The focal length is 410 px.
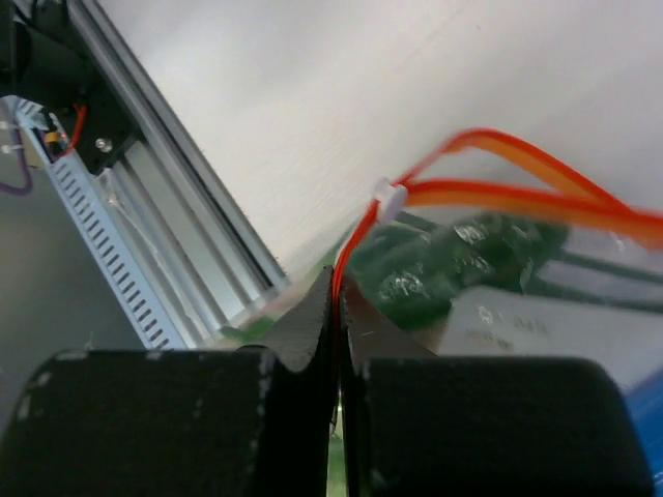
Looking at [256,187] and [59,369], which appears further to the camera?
[256,187]

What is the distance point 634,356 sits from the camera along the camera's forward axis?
26.3cm

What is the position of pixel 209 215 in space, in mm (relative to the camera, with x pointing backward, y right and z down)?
(-369, -115, -32)

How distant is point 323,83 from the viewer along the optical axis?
341mm

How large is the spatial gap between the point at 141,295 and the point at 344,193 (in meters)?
0.221

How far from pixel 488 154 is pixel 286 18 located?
0.214m

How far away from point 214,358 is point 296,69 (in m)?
0.353

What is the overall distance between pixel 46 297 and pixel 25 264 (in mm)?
48

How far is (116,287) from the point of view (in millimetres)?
397

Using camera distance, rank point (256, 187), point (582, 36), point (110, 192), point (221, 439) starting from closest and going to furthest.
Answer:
point (221, 439), point (582, 36), point (256, 187), point (110, 192)

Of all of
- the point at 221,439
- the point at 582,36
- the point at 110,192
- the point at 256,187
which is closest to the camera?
the point at 221,439

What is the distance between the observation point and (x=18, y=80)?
351 mm

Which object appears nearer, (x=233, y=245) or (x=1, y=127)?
(x=233, y=245)

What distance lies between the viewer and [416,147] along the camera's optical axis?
31.4 centimetres

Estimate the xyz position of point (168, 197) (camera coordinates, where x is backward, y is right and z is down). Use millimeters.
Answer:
(-384, -160, -51)

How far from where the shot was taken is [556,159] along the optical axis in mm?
283

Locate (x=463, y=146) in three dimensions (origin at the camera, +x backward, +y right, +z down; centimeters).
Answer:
(-30.4, 9.6, -7.9)

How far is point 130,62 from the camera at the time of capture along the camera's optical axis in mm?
405

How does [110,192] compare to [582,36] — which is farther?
[110,192]

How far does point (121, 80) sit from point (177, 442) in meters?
0.459

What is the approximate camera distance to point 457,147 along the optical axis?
12.03 inches

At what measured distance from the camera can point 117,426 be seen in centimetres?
3.6

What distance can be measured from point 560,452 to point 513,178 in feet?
0.949
